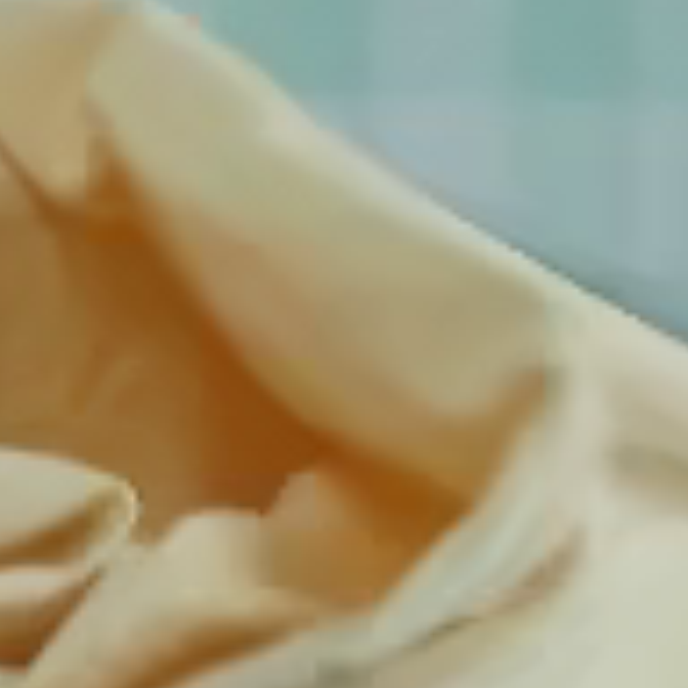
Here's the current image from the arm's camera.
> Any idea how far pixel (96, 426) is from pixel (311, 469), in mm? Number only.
52
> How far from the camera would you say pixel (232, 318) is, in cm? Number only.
33.9
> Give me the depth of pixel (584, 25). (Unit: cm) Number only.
40.0
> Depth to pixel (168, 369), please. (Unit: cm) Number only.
33.5
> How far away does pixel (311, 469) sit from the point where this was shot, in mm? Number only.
358
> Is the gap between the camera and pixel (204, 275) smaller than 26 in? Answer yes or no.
Yes
